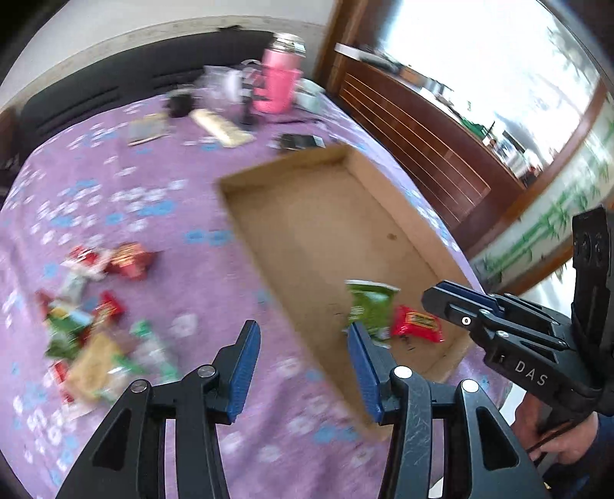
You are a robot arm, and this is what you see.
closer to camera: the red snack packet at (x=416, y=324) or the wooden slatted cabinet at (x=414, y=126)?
Looks like the red snack packet.

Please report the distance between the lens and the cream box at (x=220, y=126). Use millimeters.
Roughly 344 millimeters.

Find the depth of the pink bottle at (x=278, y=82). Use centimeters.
35.7 centimeters or so.

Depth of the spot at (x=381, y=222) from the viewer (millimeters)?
I'd estimate 298 millimeters.

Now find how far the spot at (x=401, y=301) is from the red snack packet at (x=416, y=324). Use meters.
Close to 0.038 meters.

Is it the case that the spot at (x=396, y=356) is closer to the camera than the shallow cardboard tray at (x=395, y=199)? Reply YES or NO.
YES

